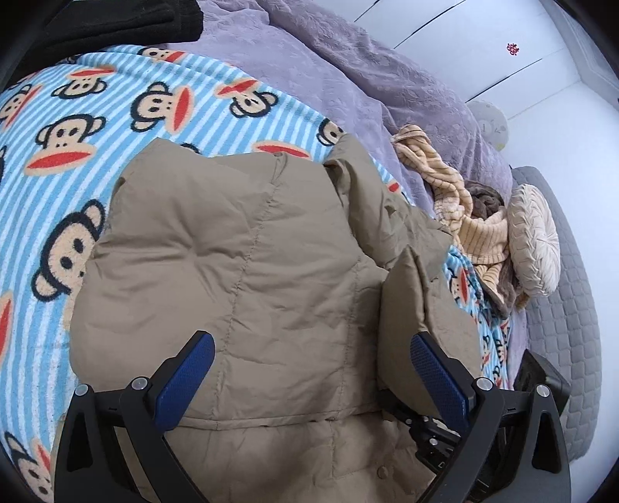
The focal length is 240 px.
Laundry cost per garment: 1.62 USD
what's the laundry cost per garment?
The laundry cost is 1.62 USD per garment.
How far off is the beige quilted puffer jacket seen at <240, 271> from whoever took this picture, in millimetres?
146
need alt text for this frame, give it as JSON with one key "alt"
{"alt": "Wrist-camera view of a gripper over a tan padded jacket lying on a monkey-print blanket"}
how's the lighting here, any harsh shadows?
The lighting is soft and fairly even, with no harsh shadows.
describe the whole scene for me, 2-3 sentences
A tan padded jacket is spread out on a blue and white striped blanket printed with cartoon monkeys. Behind it are a purple-grey cover, a cream ribbed knit item, a round pleated cushion and a grey quilted panel. Black gripper fingers with blue pads reach in from the bottom of the frame.
